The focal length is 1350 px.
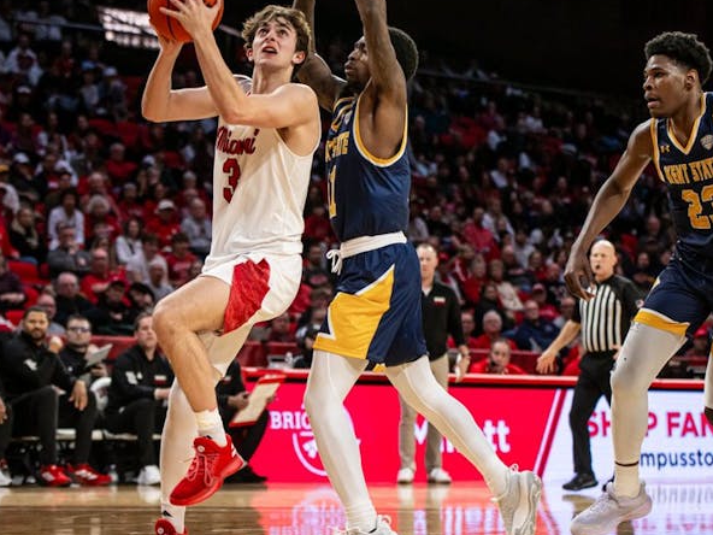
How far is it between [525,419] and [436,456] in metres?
1.55

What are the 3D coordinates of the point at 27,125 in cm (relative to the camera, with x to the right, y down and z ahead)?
(-435, -187, 1773)

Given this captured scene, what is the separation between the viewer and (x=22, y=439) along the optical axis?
11943 millimetres

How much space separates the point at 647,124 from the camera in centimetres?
617

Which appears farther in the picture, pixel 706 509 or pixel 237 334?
pixel 706 509

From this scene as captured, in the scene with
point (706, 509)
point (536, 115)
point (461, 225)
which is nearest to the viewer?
point (706, 509)

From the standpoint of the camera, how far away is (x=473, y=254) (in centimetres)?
1883

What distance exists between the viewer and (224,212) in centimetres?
543

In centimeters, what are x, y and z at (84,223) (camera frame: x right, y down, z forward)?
(-330, -54, 1636)

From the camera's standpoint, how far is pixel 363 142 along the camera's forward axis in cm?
544

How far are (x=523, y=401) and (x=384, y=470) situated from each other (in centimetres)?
175

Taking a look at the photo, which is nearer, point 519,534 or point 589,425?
point 519,534

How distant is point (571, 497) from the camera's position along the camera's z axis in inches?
426

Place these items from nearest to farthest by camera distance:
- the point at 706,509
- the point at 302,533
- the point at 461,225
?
the point at 302,533, the point at 706,509, the point at 461,225

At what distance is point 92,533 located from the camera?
265 inches

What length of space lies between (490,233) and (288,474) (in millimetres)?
8454

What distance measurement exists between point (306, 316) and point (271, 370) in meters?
1.56

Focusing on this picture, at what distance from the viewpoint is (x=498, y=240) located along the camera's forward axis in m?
20.7

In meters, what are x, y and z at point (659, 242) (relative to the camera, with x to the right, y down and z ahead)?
(4.80, -0.39, 21.78)

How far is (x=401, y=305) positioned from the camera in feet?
17.8

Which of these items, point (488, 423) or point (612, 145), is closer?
point (488, 423)

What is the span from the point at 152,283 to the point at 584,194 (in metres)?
10.7

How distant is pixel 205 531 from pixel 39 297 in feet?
23.7
